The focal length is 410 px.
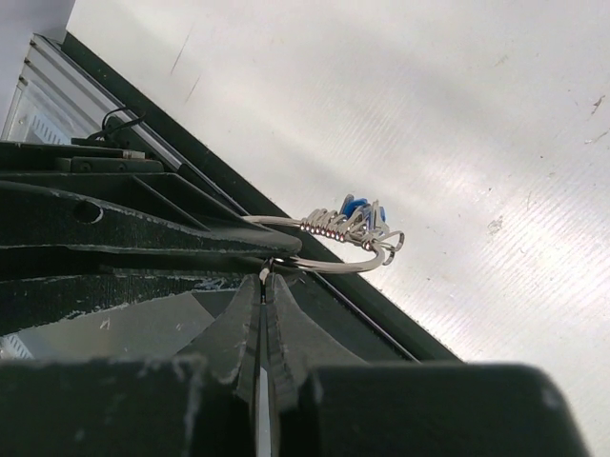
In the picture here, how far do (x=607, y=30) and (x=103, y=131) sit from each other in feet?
1.775

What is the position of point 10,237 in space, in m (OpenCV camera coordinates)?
(-0.095, 0.003, 0.124)

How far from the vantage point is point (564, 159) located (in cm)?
35.1

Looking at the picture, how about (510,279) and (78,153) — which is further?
(510,279)

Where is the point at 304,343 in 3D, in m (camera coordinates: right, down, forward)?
(0.000, 0.024, 0.084)

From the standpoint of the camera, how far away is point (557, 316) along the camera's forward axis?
364 mm

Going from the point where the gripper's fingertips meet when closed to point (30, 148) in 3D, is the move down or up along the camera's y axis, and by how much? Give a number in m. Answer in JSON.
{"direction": "up", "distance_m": 0.051}

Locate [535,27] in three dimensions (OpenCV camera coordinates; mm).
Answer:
(185, -163, 350)

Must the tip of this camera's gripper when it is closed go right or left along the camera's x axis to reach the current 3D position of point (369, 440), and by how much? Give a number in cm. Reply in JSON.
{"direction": "right", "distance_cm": 2.0}

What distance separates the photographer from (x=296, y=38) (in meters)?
0.427

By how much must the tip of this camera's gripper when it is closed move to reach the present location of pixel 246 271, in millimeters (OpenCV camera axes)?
(-9, -2, 16)

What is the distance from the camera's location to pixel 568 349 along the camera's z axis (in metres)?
0.363

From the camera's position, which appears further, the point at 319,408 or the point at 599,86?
the point at 599,86

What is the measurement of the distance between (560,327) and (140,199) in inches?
14.00

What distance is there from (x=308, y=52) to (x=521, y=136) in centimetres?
21.5

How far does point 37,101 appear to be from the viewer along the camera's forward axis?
59.9 cm

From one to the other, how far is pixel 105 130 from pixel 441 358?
1.612ft

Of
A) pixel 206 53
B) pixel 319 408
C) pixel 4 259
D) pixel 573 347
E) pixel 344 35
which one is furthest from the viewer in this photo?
pixel 206 53

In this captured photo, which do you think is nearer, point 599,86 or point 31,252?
point 31,252

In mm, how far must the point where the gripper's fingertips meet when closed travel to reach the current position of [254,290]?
27

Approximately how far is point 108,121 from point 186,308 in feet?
0.901

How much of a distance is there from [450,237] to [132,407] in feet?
1.273

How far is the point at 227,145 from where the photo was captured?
0.472m

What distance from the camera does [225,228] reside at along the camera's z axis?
0.177m

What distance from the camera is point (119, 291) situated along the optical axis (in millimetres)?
149

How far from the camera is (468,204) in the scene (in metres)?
0.381

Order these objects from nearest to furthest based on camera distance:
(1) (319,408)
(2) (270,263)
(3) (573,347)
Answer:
1. (1) (319,408)
2. (2) (270,263)
3. (3) (573,347)
